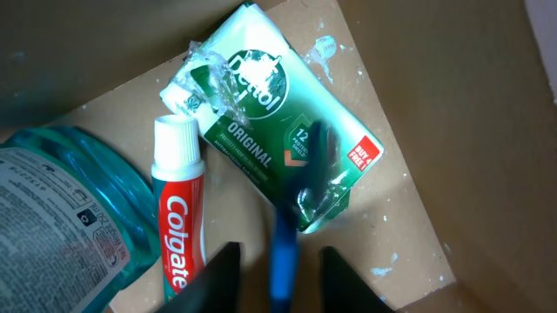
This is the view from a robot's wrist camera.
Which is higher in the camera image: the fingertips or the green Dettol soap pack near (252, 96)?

The green Dettol soap pack near (252, 96)

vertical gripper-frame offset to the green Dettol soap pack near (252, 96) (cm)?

Up 4.4 centimetres

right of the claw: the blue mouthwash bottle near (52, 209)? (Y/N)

N

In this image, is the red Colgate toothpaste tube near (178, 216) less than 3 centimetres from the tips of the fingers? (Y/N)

N

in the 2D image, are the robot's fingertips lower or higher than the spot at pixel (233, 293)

Higher

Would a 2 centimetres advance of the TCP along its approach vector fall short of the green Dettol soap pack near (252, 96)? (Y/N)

Y

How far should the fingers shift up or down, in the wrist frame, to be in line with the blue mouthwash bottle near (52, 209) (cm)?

Up 1.9 centimetres

